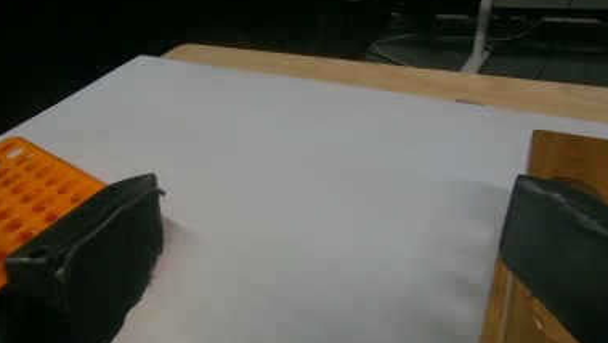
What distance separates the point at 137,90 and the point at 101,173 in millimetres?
192

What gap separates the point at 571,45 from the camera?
5.193ft

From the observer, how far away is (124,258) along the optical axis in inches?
2.57

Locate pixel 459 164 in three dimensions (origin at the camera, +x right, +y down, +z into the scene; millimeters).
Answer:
(131, -6, 296)

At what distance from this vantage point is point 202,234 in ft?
0.936

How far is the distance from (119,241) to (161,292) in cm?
21.3

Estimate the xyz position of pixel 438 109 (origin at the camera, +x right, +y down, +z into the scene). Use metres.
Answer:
(0.137, -0.063, 0.357)

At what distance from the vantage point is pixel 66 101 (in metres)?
0.532

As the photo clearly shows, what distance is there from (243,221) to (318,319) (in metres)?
0.105

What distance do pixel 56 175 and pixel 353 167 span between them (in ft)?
0.858

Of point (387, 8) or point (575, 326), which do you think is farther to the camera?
point (387, 8)

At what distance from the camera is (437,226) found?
0.254 m

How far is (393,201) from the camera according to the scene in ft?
0.913

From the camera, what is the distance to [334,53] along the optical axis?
166.9 centimetres

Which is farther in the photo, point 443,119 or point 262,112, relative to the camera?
point 262,112

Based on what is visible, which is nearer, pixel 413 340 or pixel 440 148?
pixel 413 340

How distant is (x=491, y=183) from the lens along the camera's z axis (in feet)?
0.906

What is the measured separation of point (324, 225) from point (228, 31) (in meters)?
1.556

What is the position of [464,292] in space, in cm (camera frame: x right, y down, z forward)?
(9.8, 7.4, 21.6)

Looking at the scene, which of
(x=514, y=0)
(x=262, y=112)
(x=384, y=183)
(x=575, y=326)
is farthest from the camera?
(x=514, y=0)

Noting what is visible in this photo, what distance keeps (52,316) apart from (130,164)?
0.358 m

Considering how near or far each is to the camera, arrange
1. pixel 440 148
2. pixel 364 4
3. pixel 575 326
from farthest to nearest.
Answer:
pixel 364 4, pixel 440 148, pixel 575 326

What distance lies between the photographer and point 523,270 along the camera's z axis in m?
0.079
